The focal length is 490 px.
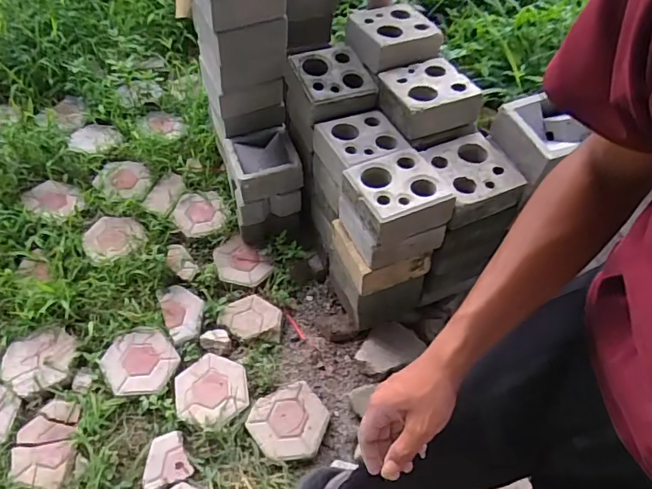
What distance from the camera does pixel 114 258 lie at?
1504 mm

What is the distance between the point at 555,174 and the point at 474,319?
155 mm

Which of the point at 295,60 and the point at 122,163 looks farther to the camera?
the point at 122,163

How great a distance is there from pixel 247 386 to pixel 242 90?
862mm

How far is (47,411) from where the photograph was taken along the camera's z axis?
1.260m

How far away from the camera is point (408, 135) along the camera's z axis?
1.368 metres

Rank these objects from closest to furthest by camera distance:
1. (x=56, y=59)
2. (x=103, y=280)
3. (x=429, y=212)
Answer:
1. (x=429, y=212)
2. (x=103, y=280)
3. (x=56, y=59)

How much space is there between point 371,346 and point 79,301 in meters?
0.868

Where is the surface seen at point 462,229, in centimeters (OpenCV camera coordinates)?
(35.3, -4.0, 131.3)

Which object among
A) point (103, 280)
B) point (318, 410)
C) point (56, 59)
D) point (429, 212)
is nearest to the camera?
point (429, 212)

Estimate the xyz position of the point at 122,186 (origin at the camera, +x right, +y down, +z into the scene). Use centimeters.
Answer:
(-72.0, -20.5, 169.1)

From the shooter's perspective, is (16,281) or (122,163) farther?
(122,163)

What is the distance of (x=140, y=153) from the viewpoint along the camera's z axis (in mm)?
1755

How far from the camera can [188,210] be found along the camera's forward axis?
66.29 inches

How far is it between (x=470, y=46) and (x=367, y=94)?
3.619 feet

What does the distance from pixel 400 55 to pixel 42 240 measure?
3.969 ft

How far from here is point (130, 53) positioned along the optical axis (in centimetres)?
198.2

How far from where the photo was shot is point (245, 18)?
127.7cm

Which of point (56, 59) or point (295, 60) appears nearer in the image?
point (295, 60)

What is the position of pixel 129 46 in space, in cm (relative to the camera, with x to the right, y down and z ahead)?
(-81.5, -82.4, 198.9)

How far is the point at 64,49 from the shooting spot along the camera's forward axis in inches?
74.07

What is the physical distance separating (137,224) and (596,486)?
56.22 inches

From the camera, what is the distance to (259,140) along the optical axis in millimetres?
1569
